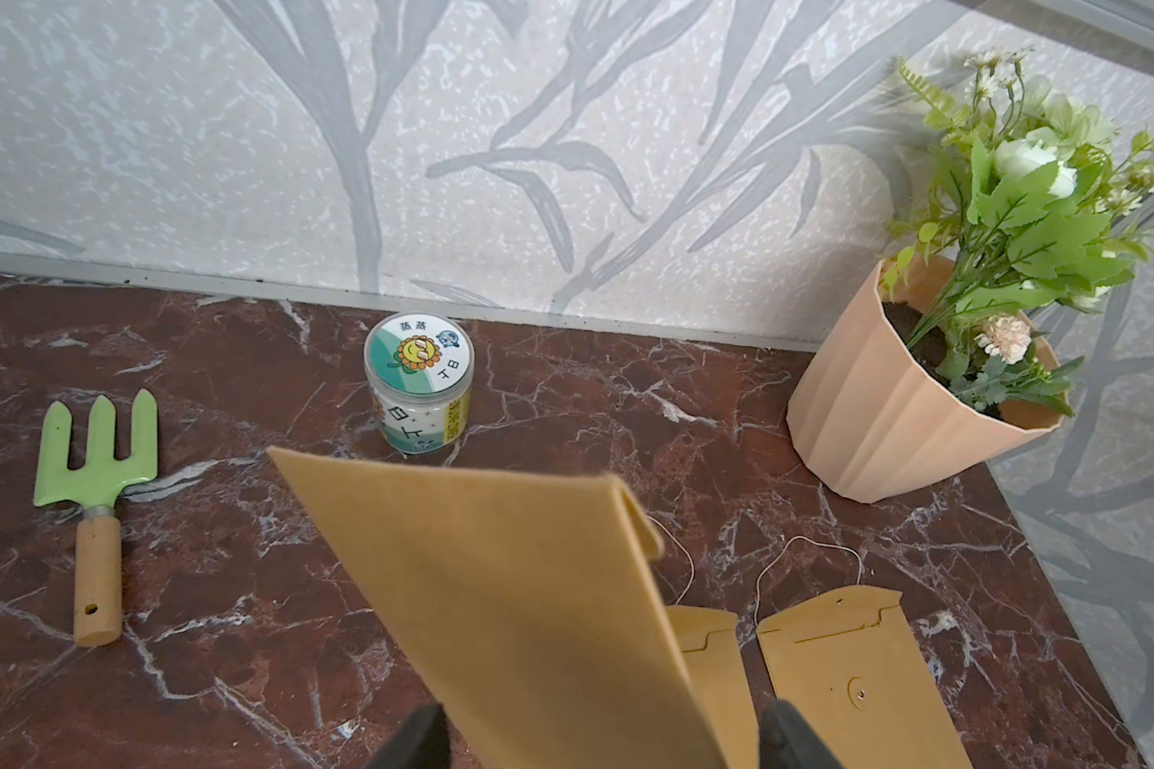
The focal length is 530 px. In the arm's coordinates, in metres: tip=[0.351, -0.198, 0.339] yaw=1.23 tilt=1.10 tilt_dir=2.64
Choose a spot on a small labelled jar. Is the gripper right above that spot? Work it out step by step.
Small labelled jar: pixel (418, 348)
Where the gripper would land: (600, 730)
Offset right in the image ≈ -0.078 m
Offset up in the image ≈ 0.280 m
Image right, in the arm's axes = (cos(yaw), sin(yaw)) = (cos(1.23), sin(1.23)) = (0.334, 0.942)
Image up, in the arm's axes = (-sin(yaw), cos(yaw)) = (-0.942, 0.334)
Move = offset right · image right + offset up · image up = -0.078 · (0.334, 0.942) + 0.280 · (-0.942, 0.334) = (-0.290, 0.020) m
Goal = tip + move = (0.351, -0.198) + (-0.290, 0.020) = (0.061, -0.178) m
Distance to move = √((-0.290)² + 0.020²) = 0.291 m
Lined up (within 0.02 m)? 0.291 ≥ 0.02, so no
